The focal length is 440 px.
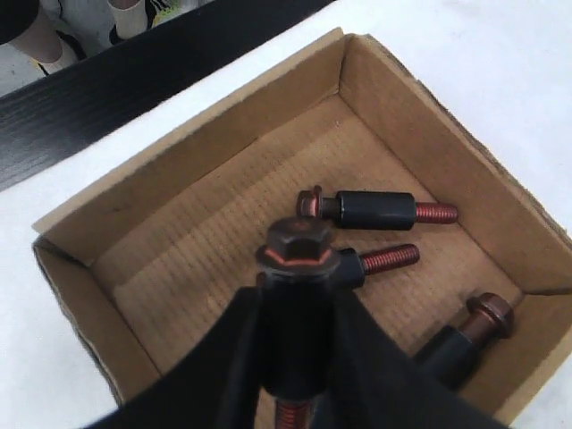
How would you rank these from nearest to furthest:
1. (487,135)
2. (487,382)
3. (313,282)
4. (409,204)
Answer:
(313,282) < (487,382) < (409,204) < (487,135)

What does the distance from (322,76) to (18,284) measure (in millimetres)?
162

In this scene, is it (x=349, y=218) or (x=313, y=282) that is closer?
(x=313, y=282)

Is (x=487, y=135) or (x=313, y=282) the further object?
(x=487, y=135)

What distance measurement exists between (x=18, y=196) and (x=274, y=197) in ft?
0.376

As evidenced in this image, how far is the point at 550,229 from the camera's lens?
0.180 metres

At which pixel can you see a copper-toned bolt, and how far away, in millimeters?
(297,251), 99 millimeters

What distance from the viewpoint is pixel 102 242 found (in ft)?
0.617

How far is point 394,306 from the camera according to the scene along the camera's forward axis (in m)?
0.200

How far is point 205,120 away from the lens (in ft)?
0.586

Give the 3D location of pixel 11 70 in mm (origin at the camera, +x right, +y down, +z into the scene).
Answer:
(-622, -283, 1007)

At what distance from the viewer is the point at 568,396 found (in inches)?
7.69

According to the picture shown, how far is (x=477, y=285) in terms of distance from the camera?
0.206m

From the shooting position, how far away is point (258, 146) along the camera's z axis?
0.218 meters

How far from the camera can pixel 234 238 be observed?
0.666 feet

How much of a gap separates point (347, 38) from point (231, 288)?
0.124 meters

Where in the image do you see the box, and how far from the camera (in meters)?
(206, 170), 0.207 meters

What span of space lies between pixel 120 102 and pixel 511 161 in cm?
20.3

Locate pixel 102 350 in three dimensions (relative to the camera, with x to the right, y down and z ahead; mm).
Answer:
(-64, 54, 153)
